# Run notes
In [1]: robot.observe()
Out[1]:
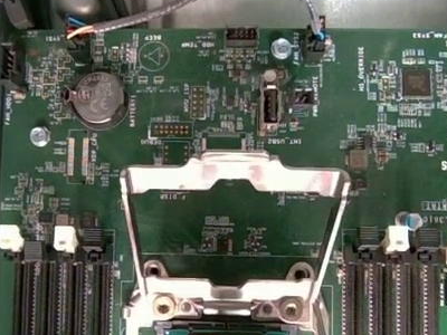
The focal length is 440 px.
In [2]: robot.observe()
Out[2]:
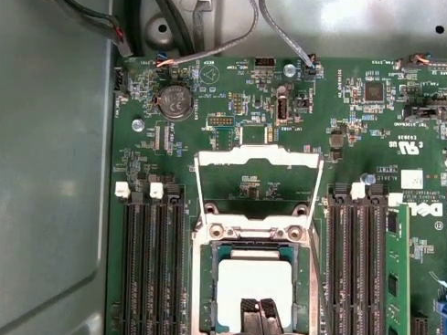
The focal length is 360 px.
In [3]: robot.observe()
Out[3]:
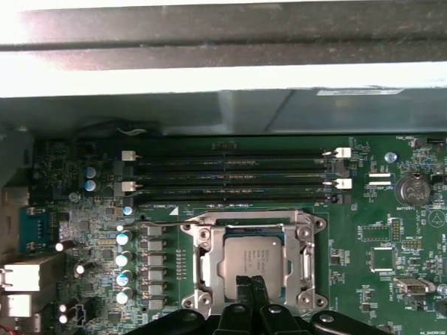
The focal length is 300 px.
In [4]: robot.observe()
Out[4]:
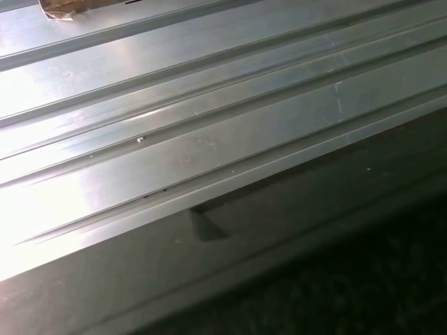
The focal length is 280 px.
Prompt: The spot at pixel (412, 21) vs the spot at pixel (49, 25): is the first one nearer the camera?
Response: nope

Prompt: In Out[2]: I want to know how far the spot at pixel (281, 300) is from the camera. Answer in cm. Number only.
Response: 20.6

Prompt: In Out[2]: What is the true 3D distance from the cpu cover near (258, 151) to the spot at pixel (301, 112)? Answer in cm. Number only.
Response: 6.8

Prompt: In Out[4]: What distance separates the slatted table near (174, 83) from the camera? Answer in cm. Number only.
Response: 20.2

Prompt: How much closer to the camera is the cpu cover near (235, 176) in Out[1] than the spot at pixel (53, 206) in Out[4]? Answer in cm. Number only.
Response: 7.0

